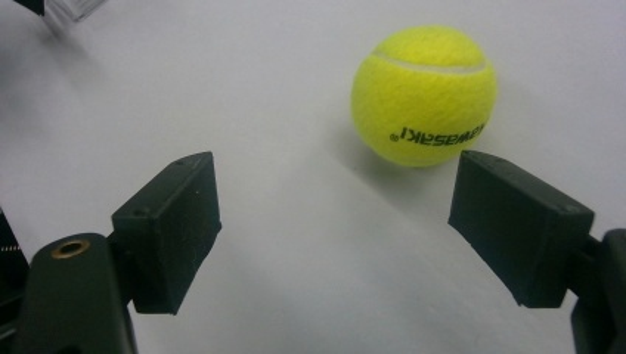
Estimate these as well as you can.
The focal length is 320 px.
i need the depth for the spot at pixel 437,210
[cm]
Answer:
16.9 cm
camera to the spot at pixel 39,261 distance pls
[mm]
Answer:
62 mm
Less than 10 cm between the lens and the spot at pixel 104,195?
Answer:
no
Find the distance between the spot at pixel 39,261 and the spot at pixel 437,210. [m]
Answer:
0.160 m
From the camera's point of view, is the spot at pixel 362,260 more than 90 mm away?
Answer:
yes
